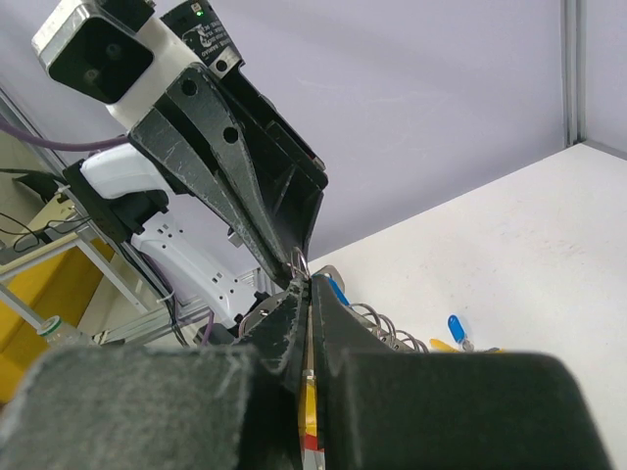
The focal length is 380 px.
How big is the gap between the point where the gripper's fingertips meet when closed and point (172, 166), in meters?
0.102

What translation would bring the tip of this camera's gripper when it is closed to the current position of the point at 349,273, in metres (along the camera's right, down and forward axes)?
(0.071, 0.056, 0.630)

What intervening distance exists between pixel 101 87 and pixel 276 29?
0.554 metres

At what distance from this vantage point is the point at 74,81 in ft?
0.627

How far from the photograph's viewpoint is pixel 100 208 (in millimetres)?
498

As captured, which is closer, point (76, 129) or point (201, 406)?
point (201, 406)

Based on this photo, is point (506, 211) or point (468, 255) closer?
point (468, 255)

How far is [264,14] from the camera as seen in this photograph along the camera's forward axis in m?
0.653

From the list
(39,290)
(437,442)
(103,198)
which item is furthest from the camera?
(39,290)

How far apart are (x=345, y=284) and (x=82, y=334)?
54.9cm

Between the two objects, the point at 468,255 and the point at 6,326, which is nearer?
the point at 468,255

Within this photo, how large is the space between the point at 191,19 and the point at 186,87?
0.094 m

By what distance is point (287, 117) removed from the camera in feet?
2.470

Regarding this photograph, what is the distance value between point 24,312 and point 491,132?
2.391 m

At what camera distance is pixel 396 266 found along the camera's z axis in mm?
742

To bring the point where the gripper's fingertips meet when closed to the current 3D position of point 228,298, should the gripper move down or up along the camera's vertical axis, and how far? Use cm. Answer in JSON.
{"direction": "down", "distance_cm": 7.1}

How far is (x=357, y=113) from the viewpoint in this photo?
77.1cm

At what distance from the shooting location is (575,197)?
702 mm

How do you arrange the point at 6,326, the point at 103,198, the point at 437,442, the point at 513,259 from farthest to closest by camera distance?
the point at 6,326 → the point at 513,259 → the point at 103,198 → the point at 437,442

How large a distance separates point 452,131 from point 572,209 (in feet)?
0.932

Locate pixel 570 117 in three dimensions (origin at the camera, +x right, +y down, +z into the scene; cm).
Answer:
(56.9, -26.9, 83.9)

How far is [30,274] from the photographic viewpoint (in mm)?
2619

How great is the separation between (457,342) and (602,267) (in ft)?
0.814

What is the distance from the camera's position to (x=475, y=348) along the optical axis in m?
0.544

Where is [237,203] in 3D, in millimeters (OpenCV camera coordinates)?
(-38, -17, 186)

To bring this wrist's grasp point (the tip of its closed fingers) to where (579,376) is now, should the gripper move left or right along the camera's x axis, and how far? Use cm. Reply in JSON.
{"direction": "right", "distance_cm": 32.4}

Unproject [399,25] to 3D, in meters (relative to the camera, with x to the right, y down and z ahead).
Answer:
(0.156, -0.392, 0.700)
